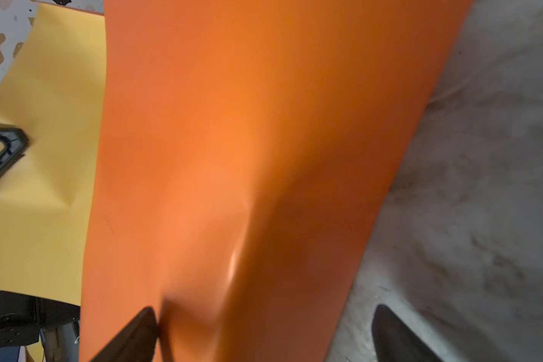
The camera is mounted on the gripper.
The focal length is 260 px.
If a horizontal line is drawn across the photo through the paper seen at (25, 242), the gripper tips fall below it.
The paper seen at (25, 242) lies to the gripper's left.
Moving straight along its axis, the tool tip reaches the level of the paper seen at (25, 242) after 10.9 cm.
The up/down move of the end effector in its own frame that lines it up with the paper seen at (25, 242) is 6.1 cm down.
